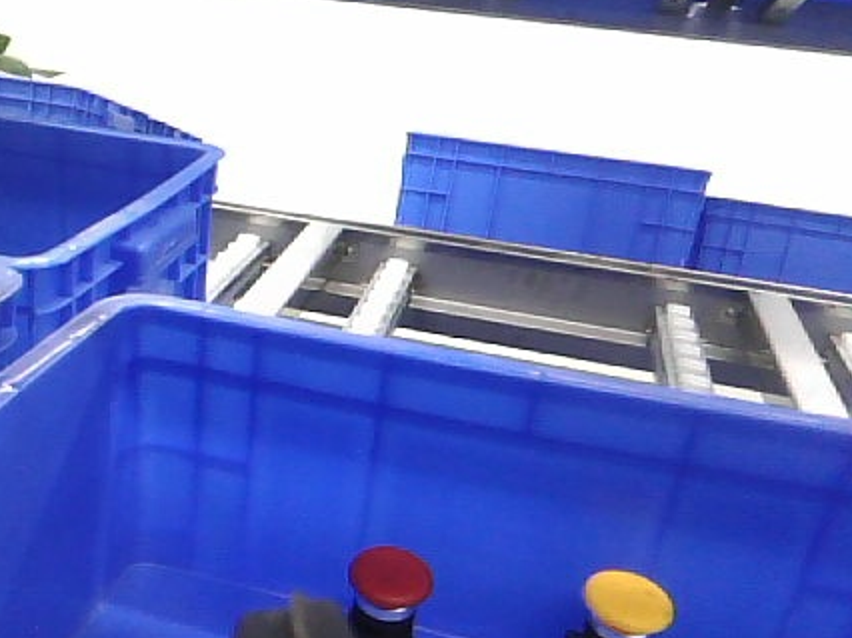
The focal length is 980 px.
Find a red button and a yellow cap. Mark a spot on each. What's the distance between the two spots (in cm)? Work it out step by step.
Red button: pixel (391, 575), depth ≈ 43.2 cm
Yellow cap: pixel (627, 603), depth ≈ 42.2 cm
Offset in the image plane ≈ 10.0 cm
Depth offset = 43.2 - 42.2 = 1.0 cm
Total distance = √(offset in the image plane² + depth offset²) = √(10.0² + 1.0²) = 10.0 cm
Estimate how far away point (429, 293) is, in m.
1.049
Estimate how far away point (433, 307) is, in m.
1.042
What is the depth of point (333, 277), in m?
1.072
